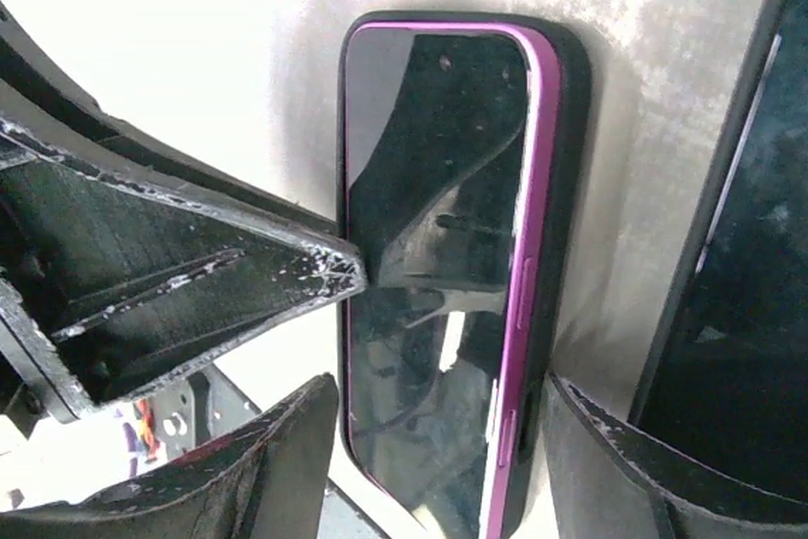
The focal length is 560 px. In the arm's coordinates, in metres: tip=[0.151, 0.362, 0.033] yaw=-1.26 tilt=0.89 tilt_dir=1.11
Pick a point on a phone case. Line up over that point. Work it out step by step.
Phone case: pixel (515, 465)
Where the gripper would land: (450, 381)
Offset right in the image: about 0.018 m
Offset up in the image: about -0.023 m
Image right, in the arm's axes = (cos(yaw), sin(yaw)) = (cos(-1.26), sin(-1.26)) = (0.306, -0.952)
Image up, in the arm's axes = (-sin(yaw), cos(yaw)) = (0.952, 0.306)
Move = offset right * image right + offset up * image up = 0.018 * (0.306, -0.952) + (-0.023) * (0.952, 0.306) = (-0.016, -0.024) m
Goal = tip + move = (0.151, 0.362) + (-0.016, -0.024) = (0.135, 0.338) m
Length of the move = sqrt((-0.016)^2 + (-0.024)^2) = 0.029 m
Lined up already (within 0.02 m)? 0.029 >= 0.02, so no
